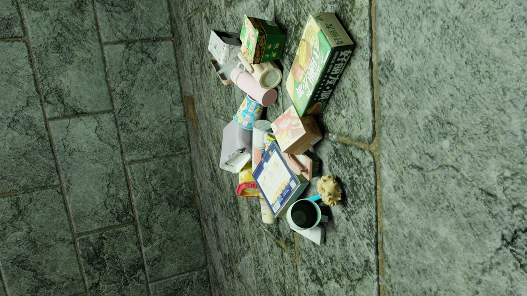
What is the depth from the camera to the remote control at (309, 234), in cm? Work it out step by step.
Edge pixels: (291, 226), (322, 244)
Physical span across the view ≈ 10.8 cm
Apparent span = √((322 − 291)² + (244 − 226)²) = 36 px
Focal length ≈ 380 px
Distance = focal length × physical span / apparent span = 380 × 10.8 / 36 = 114.0 cm
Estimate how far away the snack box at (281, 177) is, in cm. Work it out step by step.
Edge pixels: (273, 140), (278, 217)
Physical span across the view ≈ 24.6 cm
Apparent span = √((278 − 273)² + (217 − 140)²) = 77 px
Distance = focal length × physical span / apparent span = 380 × 24.6 / 77 = 121.4 cm
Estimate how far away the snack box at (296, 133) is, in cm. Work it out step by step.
Edge pixels: (278, 145), (314, 118)
Physical span across the view ≈ 12.1 cm
Apparent span = √((314 − 278)² + (145 − 118)²) = 45 px
Distance = focal length × physical span / apparent span = 380 × 12.1 / 45 = 102.2 cm
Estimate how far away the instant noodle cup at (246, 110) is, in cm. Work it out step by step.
Edge pixels: (256, 101), (240, 126)
Physical span across the view ≈ 10.7 cm
Apparent span = √((256 − 240)² + (126 − 101)²) = 30 px
Distance = focal length × physical span / apparent span = 380 × 10.7 / 30 = 135.5 cm
